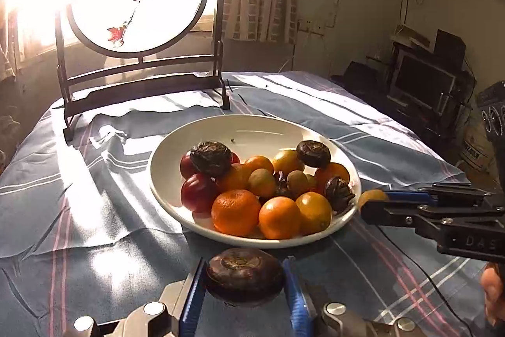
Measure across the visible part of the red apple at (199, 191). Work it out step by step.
Actual span ≈ 3.7 cm
Edge pixels: (190, 210), (207, 176)
Apparent span = √((207 - 190)² + (210 - 176)²) = 38 px
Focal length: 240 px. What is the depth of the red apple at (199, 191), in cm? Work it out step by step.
Distance = focal length × actual span / apparent span = 240 × 3.7 / 38 = 23.4 cm
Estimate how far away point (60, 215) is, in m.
0.23
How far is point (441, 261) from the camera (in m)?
0.22
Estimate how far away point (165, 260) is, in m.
0.20
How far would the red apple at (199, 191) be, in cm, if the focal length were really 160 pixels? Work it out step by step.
Distance = focal length × actual span / apparent span = 160 × 3.7 / 38 = 15.6 cm
